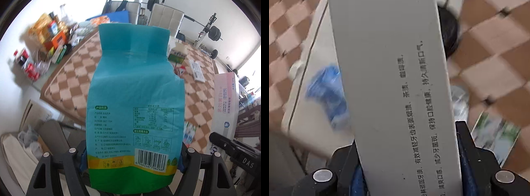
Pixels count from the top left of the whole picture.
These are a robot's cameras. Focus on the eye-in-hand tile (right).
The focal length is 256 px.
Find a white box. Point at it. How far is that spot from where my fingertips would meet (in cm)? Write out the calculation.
Where the fingertips would meet: pixel (415, 132), depth ~ 12.9 cm
White box: pixel (390, 37), depth ~ 7.9 cm
Ahead = object depth - fingertip depth = 7.9 - 12.9 = -5.0 cm
Right of the fingertips ~ -0.8 cm
Down from the fingertips ~ -4.4 cm
Distance = sqrt(ahead**2 + right**2 + down**2) = sqrt((-5.0)**2 + (-0.8)**2 + (-4.4)**2) = 6.7 cm
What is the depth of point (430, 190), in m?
0.084
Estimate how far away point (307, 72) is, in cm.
42.2
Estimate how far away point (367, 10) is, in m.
0.078
